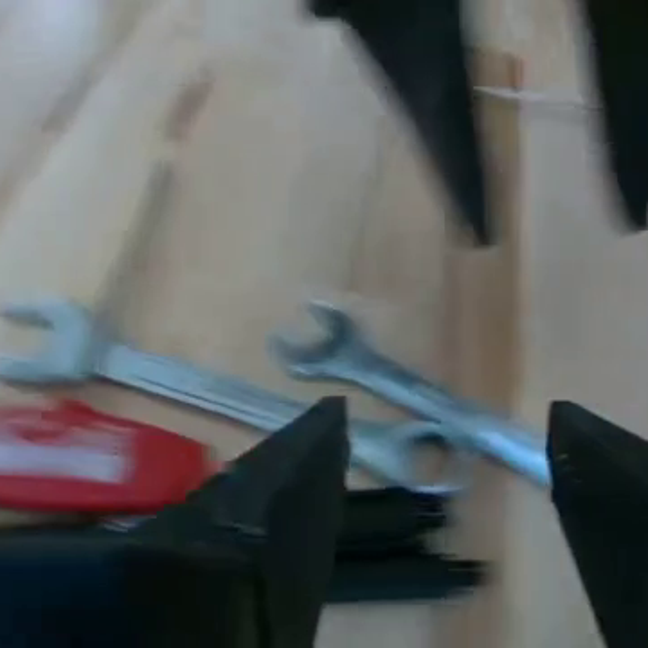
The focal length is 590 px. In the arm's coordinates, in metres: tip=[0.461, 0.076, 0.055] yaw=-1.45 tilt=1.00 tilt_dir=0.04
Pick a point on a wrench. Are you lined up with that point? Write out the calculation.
Wrench: at (81, 353)
Going straight down, the gripper lands at: (413, 510)
Error right in the picture ≈ -0.094 m
Error up in the picture ≈ 0.040 m
Picture right, in the arm's axes = (cos(yaw), sin(yaw)) = (cos(-1.45), sin(-1.45)) = (0.121, -0.993)
Picture up, in the arm's axes = (-sin(yaw), cos(yaw)) = (0.993, 0.121)
Move = error right · picture right + error up · picture up = -0.094 · (0.121, -0.993) + 0.040 · (0.993, 0.121) = (0.028, 0.098) m
New position = tip + move = (0.461, 0.076) + (0.028, 0.098) = (0.489, 0.174) m
Distance to move = √(0.028² + 0.098²) = 0.102 m
Lined up (within 0.02 m)? 0.102 ≥ 0.02, so no
